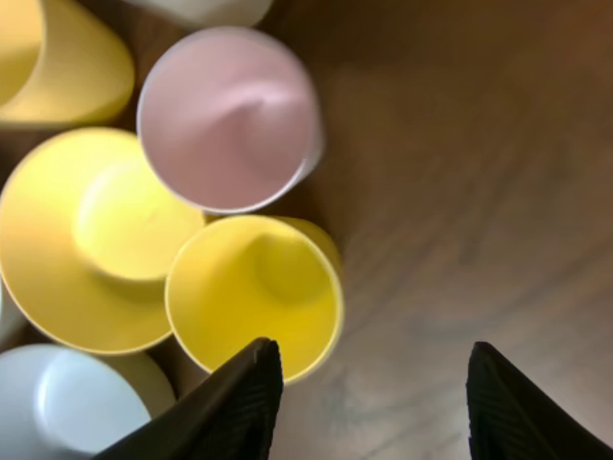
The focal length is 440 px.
Which side of the yellow plastic cup at [32, 77] needs a block so the pink cup at [227, 112] can't slide sideways into it, left or right, from the camera's view? -> right
If the photo were cut vertically halfway between the pink cup at [227, 112] and the yellow plastic cup at [32, 77], would the yellow plastic cup at [32, 77] be on the left or right piece? -> left
If I flick the yellow bowl at [96, 226] sideways toward whichever left-or-right border of the image is closest, does it go left or right? -> left
